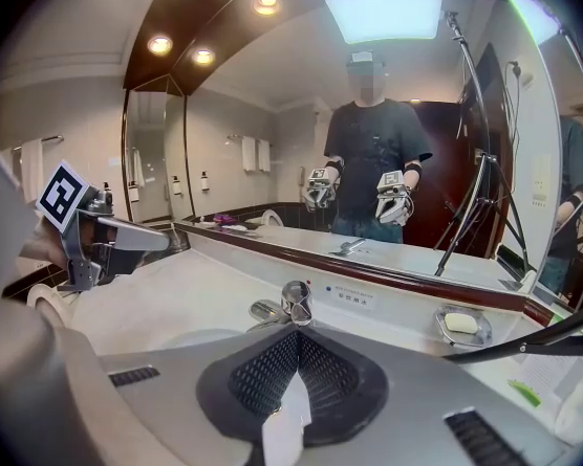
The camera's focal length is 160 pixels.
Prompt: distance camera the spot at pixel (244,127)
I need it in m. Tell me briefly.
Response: Roughly 1.59 m from the viewpoint.

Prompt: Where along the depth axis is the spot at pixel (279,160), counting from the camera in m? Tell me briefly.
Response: Somewhere near 2.00 m.

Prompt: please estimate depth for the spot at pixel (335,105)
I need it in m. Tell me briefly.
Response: Looks like 1.60 m.

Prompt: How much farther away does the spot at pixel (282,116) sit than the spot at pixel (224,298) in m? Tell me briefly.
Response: Roughly 1.43 m.

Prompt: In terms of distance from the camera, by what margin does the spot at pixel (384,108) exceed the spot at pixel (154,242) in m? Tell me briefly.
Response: Estimated 0.41 m.

